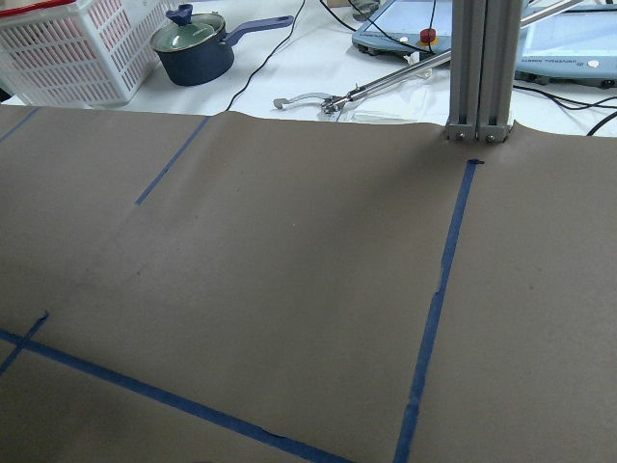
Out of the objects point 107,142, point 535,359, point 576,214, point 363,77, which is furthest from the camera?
point 363,77

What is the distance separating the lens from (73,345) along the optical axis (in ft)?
1.487

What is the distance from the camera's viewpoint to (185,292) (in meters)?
0.468

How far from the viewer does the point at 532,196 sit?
0.453m

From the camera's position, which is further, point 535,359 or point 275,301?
point 275,301

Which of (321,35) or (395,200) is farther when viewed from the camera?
(321,35)

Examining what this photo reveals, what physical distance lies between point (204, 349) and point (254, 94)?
632 millimetres

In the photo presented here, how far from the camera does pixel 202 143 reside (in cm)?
64.7

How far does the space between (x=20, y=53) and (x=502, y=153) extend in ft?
3.125

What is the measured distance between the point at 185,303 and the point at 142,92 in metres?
0.738

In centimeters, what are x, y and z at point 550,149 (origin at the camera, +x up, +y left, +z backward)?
(8.9, -26.5, -48.9)

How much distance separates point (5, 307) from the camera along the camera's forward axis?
0.512m

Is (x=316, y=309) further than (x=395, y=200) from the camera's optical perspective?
No

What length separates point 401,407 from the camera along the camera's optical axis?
34.5 centimetres

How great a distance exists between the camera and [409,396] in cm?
34.9

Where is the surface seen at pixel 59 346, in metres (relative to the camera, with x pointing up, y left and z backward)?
(-0.120, 0.257, -0.456)

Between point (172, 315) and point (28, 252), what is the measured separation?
0.255 m

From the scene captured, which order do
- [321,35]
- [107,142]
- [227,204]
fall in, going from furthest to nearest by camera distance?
[321,35] > [107,142] > [227,204]

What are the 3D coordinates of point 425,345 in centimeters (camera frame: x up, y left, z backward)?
(-9.7, -9.7, -37.3)

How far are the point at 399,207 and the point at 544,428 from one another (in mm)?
245

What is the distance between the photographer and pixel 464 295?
396 millimetres

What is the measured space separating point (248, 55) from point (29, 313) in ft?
2.475

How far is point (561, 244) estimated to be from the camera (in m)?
0.409
